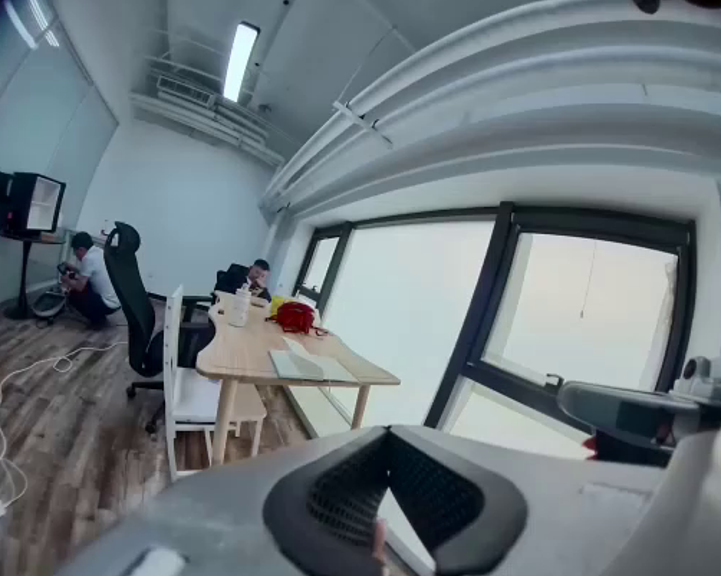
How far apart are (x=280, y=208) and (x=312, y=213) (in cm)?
111.0

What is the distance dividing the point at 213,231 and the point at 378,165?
2936 millimetres

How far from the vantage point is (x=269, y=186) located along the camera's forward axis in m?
2.79

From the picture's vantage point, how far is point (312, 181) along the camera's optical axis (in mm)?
2147

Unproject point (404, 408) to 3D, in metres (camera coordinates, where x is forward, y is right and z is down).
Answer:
(1.201, 0.265, 0.748)

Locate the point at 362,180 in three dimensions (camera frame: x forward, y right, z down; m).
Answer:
(1.795, 0.008, -0.926)

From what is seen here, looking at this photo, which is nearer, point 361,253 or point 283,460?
point 283,460

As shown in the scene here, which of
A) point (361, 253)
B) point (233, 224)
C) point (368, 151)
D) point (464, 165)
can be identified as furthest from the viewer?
point (233, 224)

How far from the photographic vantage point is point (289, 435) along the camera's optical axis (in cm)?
127.4

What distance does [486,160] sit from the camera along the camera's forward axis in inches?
34.60

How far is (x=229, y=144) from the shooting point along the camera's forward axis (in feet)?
10.02

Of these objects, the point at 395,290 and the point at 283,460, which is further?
the point at 395,290

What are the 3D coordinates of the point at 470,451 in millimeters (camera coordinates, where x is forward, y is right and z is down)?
(64, 42, 64)

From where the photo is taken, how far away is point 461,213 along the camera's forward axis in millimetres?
1258

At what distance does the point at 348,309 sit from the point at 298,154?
1447mm

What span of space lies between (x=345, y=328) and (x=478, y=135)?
5.663 ft

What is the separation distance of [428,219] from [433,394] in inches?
45.76

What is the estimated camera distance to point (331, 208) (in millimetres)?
2176

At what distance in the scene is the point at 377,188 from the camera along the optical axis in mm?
1589

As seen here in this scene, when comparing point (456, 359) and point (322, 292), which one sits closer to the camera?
point (456, 359)

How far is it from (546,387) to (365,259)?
1.71 m

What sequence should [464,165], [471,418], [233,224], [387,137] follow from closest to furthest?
[471,418] < [464,165] < [387,137] < [233,224]

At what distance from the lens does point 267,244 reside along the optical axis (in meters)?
3.38
